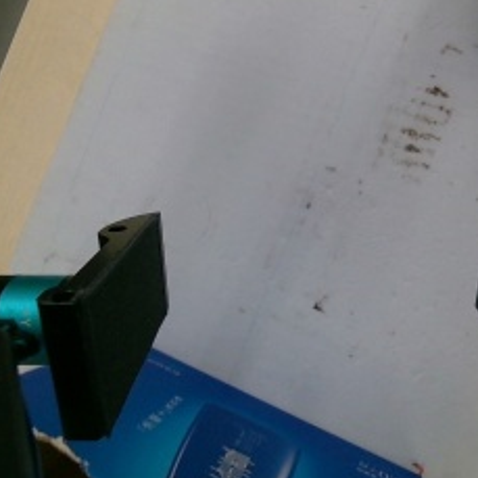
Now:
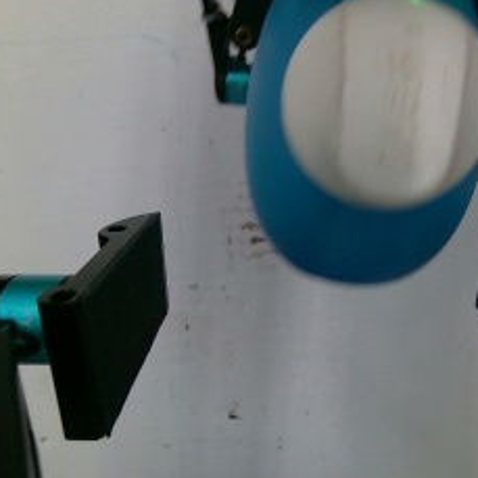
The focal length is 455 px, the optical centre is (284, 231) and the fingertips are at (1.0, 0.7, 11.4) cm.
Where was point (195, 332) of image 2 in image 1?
[314, 213]
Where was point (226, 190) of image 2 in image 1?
[400, 92]
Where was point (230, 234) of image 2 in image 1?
[388, 133]
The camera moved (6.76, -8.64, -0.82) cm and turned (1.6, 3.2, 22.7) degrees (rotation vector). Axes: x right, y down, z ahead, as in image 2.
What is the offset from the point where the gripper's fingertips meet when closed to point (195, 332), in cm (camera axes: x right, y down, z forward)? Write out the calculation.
Same point in image 1: (314, 213)
Lens distortion: small
With the camera's turn undone = (314, 213) rotated by (-1.6, -3.2, -22.7) degrees = (282, 220)
Disparity in y = 220 - 332 = -112 px
Pixels from centre = 220 - 231 = -11 px
Depth = (focal length * move down - pixels from centre * move ahead) / disparity = (455 * (-8.64) - (-11) * (-0.82)) / (-112) = (-3931.2 - 9.02) / (-112) = -3940.22 / (-112) = 35.2 cm
Right of the camera = (x - centre x) * depth / focal length = (195 - 284) * 35.2 / 455 = -6.9 cm
Down from the camera = (y - centre y) * depth / focal length = (332 - 231) * 35.2 / 455 = 7.8 cm
Offset = (right, down, depth) - fingertips = (-6.9, 7.8, 35.2) - (1.0, 0.7, 11.4) = (-7.9, 7.1, 23.8) cm
Is that point where the fingertips would close? no
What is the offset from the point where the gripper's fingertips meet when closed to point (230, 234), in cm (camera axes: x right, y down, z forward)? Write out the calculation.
Same point in image 1: (388, 133)
Lens distortion: small
With the camera's turn undone = (388, 133) rotated by (-1.6, -3.2, -22.7) degrees = (319, 120)
Disparity in y = 120 - 234 = -114 px
Pixels from centre = 120 - 231 = -111 px
Depth = (focal length * move down - pixels from centre * move ahead) / disparity = (455 * (-8.64) - (-111) * (-0.82)) / (-114) = (-3931.2 - 91.02) / (-114) = -4022.22 / (-114) = 35.3 cm
Right of the camera = (x - centre x) * depth / focal length = (230 - 284) * 35.3 / 455 = -4.2 cm
Down from the camera = (y - centre y) * depth / focal length = (234 - 231) * 35.3 / 455 = 0.2 cm
Offset = (right, down, depth) - fingertips = (-4.2, 0.2, 35.3) - (1.0, 0.7, 11.4) = (-5.2, -0.5, 23.9) cm
Is that point where the fingertips would close? no
